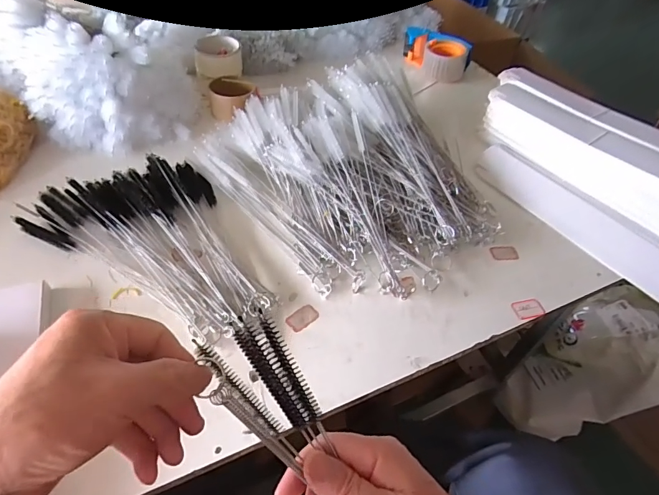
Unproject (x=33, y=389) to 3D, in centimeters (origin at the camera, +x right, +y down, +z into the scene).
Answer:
(-13.5, 6.5, 18.8)

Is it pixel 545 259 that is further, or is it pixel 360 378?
pixel 545 259

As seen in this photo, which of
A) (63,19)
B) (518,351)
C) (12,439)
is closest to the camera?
(12,439)

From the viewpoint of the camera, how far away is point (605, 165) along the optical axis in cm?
59.5

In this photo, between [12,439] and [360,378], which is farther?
[360,378]

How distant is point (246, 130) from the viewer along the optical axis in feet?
2.039

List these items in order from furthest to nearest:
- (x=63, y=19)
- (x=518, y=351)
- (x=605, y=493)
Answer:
(x=605, y=493)
(x=518, y=351)
(x=63, y=19)

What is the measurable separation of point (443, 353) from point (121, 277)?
378 mm

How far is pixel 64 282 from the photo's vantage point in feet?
1.561

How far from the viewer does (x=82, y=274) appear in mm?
484

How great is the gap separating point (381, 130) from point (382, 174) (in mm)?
69

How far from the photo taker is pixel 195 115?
2.250 feet

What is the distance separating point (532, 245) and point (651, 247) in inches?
5.41

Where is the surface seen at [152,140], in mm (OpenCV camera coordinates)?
(-275, -166, 640)

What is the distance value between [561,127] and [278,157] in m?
0.455

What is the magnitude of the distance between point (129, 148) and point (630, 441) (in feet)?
4.105

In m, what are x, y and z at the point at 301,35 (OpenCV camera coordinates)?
(-0.056, -0.428, 0.832)

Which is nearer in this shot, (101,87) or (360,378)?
(360,378)

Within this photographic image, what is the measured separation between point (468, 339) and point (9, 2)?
69.9 centimetres

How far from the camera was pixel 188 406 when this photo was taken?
0.859ft

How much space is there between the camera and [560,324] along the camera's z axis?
0.872 m

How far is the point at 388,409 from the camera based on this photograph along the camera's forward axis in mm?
812

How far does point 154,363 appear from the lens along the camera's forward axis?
9.07 inches
